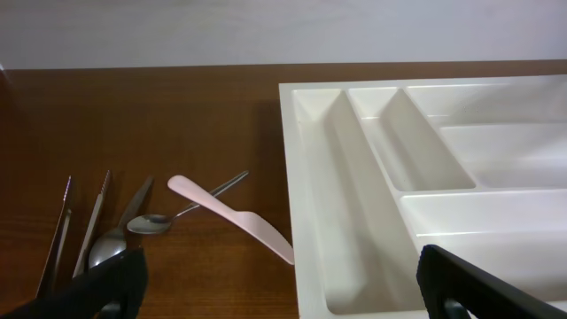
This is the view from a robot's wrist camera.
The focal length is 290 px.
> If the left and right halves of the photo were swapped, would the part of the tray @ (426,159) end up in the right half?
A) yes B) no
B) no
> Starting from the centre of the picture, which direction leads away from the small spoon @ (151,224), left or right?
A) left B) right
B) right
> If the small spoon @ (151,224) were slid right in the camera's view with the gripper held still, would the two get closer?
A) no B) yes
B) yes
